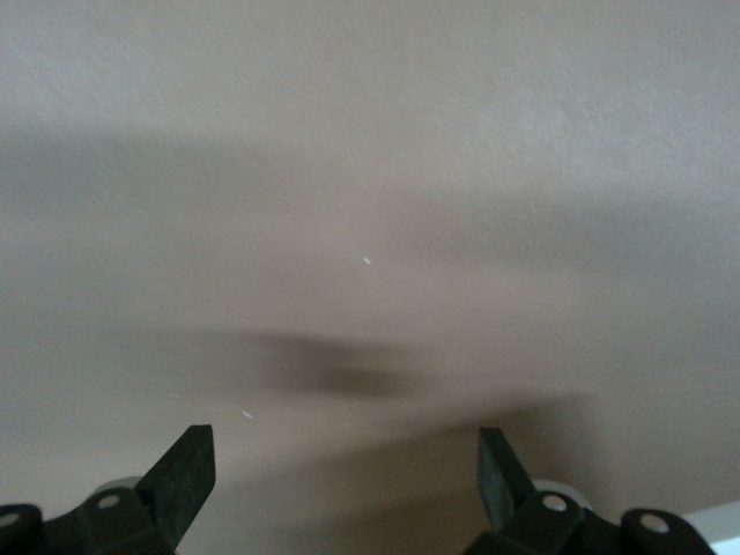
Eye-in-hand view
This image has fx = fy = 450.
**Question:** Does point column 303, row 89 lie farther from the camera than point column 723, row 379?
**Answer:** No

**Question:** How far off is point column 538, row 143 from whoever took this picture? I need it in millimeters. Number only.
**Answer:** 183

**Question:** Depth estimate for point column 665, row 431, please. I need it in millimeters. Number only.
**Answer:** 226

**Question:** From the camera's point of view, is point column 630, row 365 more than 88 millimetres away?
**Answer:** Yes

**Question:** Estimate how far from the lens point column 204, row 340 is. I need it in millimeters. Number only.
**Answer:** 203

